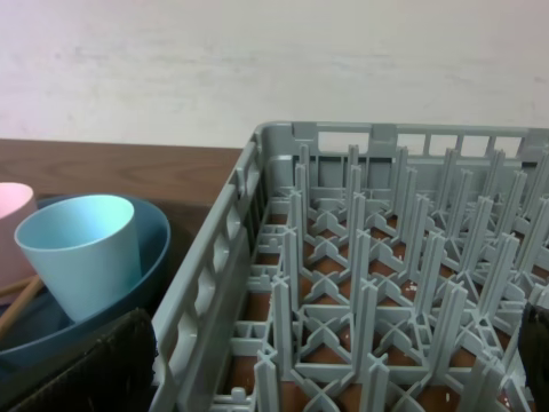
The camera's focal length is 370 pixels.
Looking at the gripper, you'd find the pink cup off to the left in this shot.
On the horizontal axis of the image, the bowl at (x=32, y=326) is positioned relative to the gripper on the left.
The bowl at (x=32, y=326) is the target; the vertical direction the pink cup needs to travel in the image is down.
